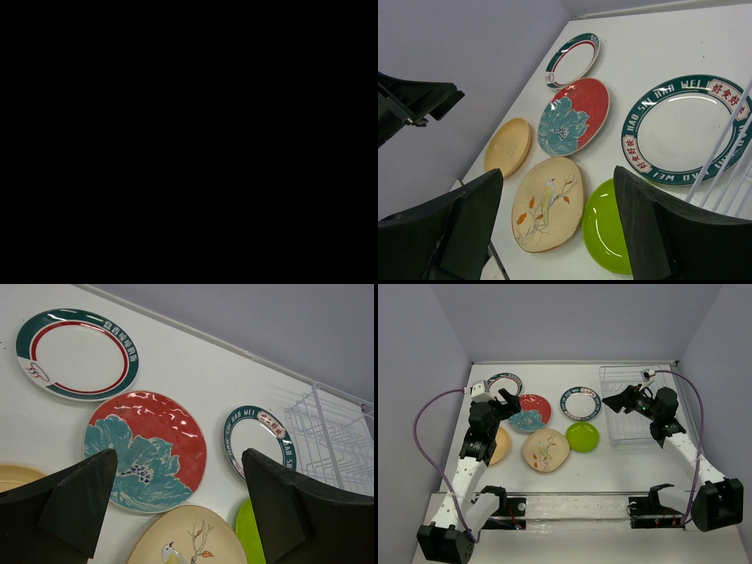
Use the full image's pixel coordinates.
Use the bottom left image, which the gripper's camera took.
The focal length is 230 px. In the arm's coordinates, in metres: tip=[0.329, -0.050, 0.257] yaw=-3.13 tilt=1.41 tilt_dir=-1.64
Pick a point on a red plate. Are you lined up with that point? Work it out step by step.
Red plate: pixel (146, 450)
Going straight down, the gripper lands at: (120, 506)
Gap right in the image ≈ 0.033 m
Gap up in the image ≈ 0.097 m
Image right, in the arm's axes = (cos(yaw), sin(yaw)) = (cos(-3.13), sin(-3.13)) = (-1.000, -0.012)
Image up, in the arm's axes = (-sin(yaw), cos(yaw)) = (0.012, -1.000)
Move = gap right × image right + gap up × image up = 0.033 × (-1.000, -0.012) + 0.097 × (0.012, -1.000) = (-0.032, -0.097) m
Goal = tip + move = (0.329, -0.050) + (-0.032, -0.097) = (0.297, -0.147) m
Length of the move = √((-0.032)² + (-0.097)²) = 0.102 m
Lined up (within 0.02 m)? 0.102 ≥ 0.02, so no
